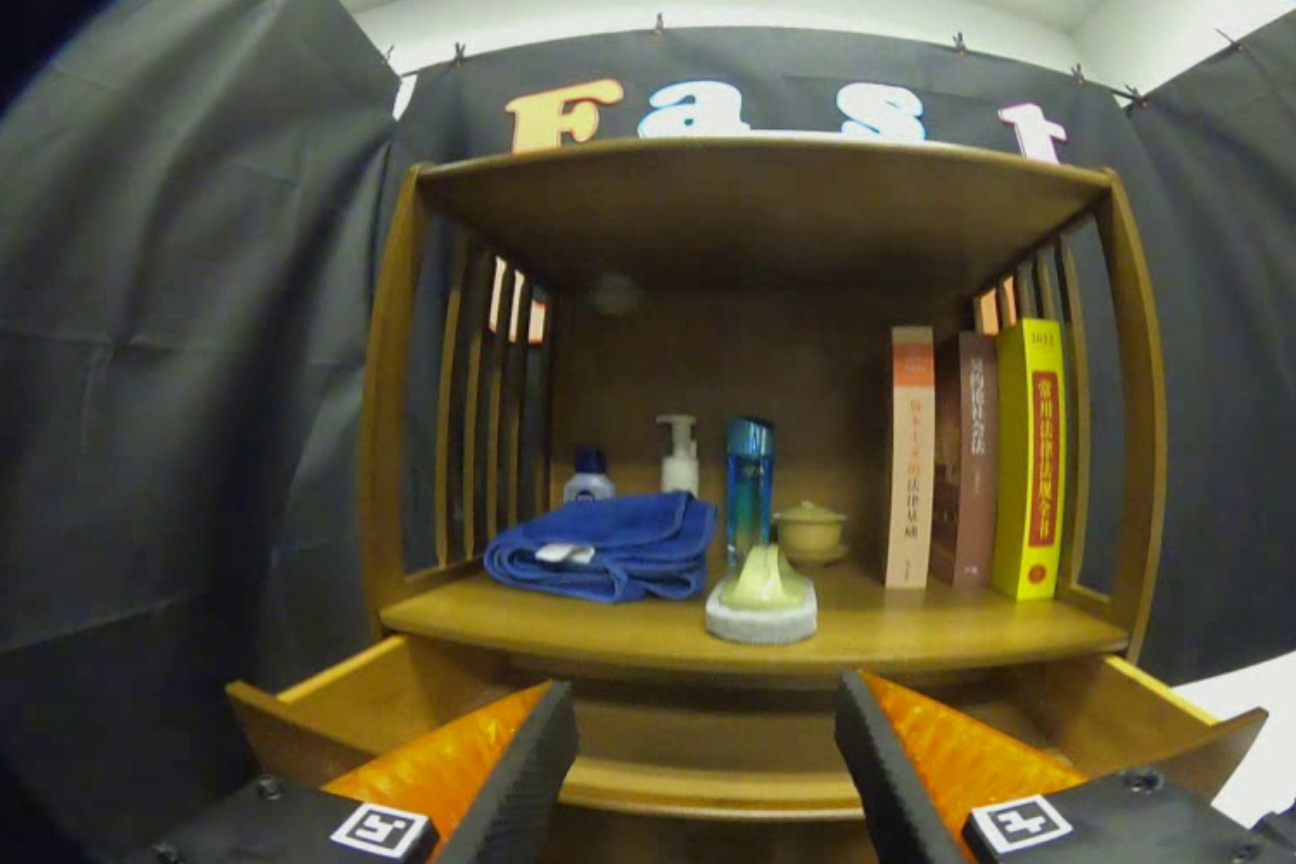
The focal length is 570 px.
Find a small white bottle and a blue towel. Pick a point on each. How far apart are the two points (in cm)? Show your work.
Small white bottle: at (590, 482), depth ≈ 69.4 cm
Blue towel: at (643, 534), depth ≈ 49.8 cm
Offset across the image ≈ 9.9 cm
Depth offset = 69.4 - 49.8 = 19.6 cm
Total distance = √(offset across the image² + depth offset²) = √(9.9² + 19.6²) = 22.0 cm
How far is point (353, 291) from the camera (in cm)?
107.7
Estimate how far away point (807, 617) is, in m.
0.372
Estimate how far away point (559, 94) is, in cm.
116.3
